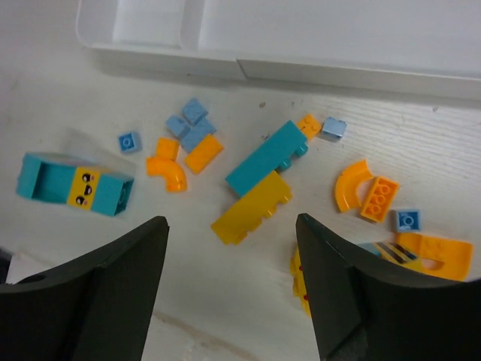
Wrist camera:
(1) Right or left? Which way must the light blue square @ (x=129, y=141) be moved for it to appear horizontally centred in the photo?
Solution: right
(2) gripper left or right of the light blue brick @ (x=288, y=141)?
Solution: left
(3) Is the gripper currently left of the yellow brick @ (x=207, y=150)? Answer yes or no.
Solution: no
